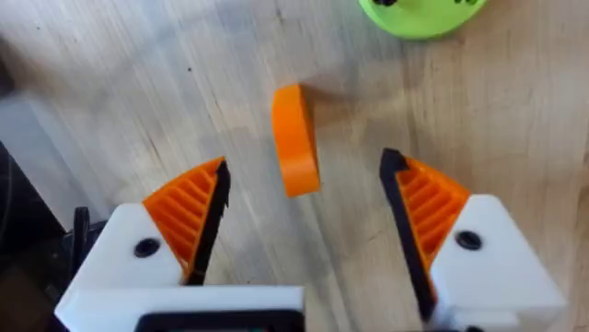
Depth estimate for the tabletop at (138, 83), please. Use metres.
0.248 m
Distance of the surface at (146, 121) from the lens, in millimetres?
261 mm
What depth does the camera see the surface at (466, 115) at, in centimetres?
26.6 cm
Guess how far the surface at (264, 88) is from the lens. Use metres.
0.252 m
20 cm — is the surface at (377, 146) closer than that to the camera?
no
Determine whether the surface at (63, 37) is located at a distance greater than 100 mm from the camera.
yes
